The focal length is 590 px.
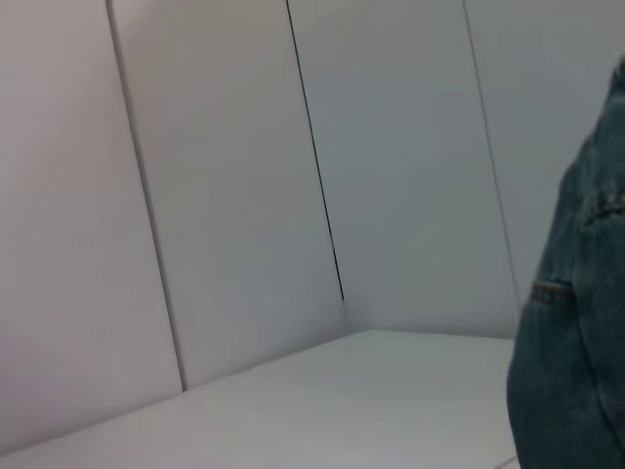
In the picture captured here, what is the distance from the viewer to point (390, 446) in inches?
23.32

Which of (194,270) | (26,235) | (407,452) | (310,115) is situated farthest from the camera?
(310,115)

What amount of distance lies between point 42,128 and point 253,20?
1.572 feet

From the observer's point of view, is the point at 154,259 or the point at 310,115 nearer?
the point at 154,259

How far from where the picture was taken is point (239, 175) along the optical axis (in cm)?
112.2

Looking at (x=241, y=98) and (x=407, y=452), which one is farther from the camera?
(x=241, y=98)

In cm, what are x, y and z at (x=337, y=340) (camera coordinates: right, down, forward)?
(6.1, 20.0, 115.9)

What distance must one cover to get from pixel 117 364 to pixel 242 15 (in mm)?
696

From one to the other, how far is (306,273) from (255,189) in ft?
0.65

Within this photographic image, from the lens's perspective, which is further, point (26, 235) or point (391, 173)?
point (391, 173)

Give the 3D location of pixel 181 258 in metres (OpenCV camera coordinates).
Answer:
(-0.214, 0.035, 1.021)

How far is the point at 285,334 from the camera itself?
1131mm

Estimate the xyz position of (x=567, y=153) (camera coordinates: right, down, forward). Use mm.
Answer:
(363, -117, 833)

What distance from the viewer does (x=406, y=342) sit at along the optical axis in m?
1.03

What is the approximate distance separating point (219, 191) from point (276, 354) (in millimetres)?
321

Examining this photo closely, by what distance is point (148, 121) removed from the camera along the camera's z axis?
1022 mm

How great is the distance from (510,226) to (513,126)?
5.93 inches

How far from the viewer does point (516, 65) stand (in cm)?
87.7

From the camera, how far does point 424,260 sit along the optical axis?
106.4 centimetres

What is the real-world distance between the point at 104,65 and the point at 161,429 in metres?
0.59

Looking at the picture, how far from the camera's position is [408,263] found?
3.581 ft

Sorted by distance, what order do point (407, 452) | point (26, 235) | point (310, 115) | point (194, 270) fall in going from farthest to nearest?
point (310, 115) → point (194, 270) → point (26, 235) → point (407, 452)

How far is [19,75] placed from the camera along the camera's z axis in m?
0.90
